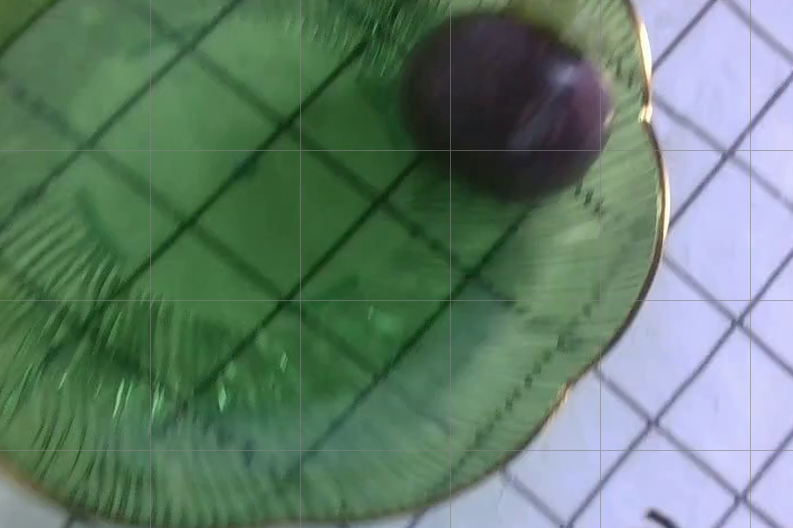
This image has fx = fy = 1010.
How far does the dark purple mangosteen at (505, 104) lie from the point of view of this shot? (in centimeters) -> 30.0 centimetres
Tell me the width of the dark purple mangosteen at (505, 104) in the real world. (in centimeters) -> 6.5 centimetres
